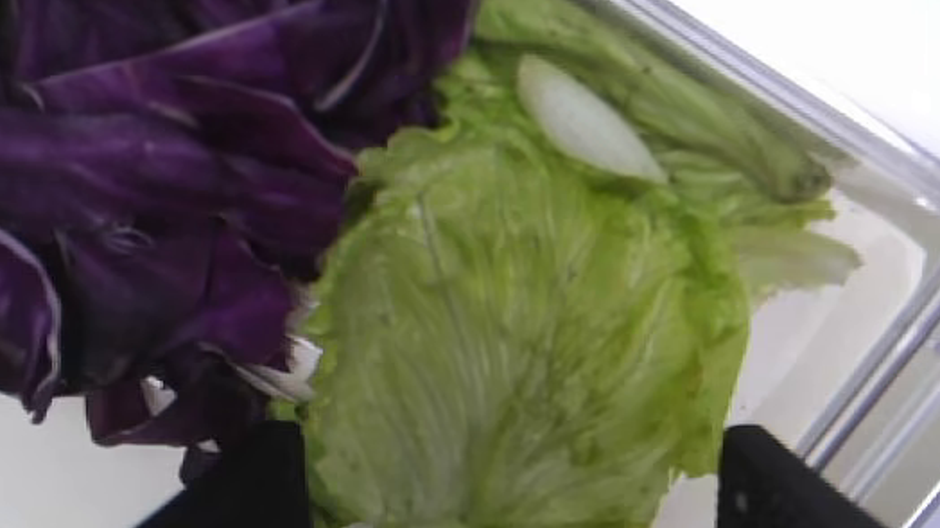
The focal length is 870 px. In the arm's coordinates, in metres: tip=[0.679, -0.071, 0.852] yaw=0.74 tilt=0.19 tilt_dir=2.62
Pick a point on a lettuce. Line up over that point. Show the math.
Lettuce: at (519, 387)
Spot straight below the gripper: (523, 396)
Gap right in the picture ≈ -0.001 m
Gap up in the picture ≈ 0.002 m
Picture right, in the arm's axes = (cos(yaw), sin(yaw)) = (cos(0.74), sin(0.74)) = (0.738, 0.674)
Picture up, in the arm's axes = (-sin(yaw), cos(yaw)) = (-0.674, 0.738)
Move = gap right * picture right + gap up * picture up = -0.001 * (0.738, 0.674) + 0.002 * (-0.674, 0.738) = (-0.002, 0.001) m
New position = tip + move = (0.679, -0.071) + (-0.002, 0.001) = (0.677, -0.070) m
Length of the move = sqrt((-0.002)^2 + 0.001^2) = 0.002 m
Already lined up (within 0.02 m)? 0.002 < 0.02, so yes
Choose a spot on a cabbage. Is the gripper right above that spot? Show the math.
Cabbage: at (135, 115)
Spot straight below the gripper: (523, 396)
Gap right in the picture ≈ -0.066 m
Gap up in the picture ≈ 0.048 m
Picture right, in the arm's axes = (cos(yaw), sin(yaw)) = (cos(0.74), sin(0.74)) = (0.738, 0.674)
Picture up, in the arm's axes = (-sin(yaw), cos(yaw)) = (-0.674, 0.738)
Move = gap right * picture right + gap up * picture up = -0.066 * (0.738, 0.674) + 0.048 * (-0.674, 0.738) = (-0.081, -0.009) m
New position = tip + move = (0.679, -0.071) + (-0.081, -0.009) = (0.598, -0.080) m
Length of the move = sqrt((-0.081)^2 + (-0.009)^2) = 0.081 m
Lined up (within 0.02 m)? 0.081 >= 0.02, so no
